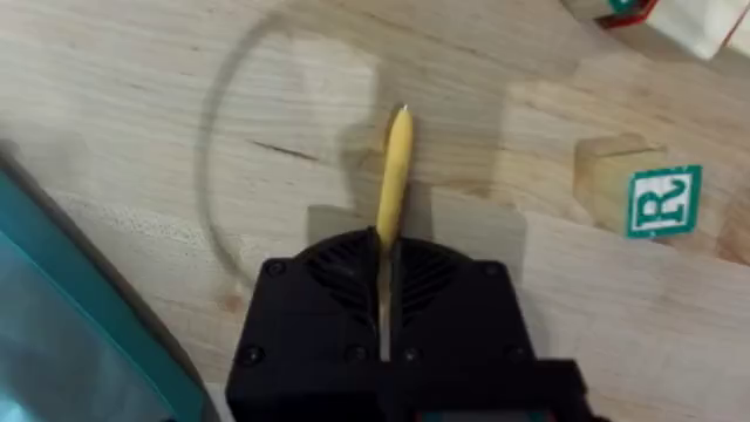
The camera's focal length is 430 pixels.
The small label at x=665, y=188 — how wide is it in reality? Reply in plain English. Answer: Side to side, the width of the small label at x=665, y=188 is about 0.028m.
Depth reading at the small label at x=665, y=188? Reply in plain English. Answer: In this image, the depth of the small label at x=665, y=188 is roughly 0.175m.
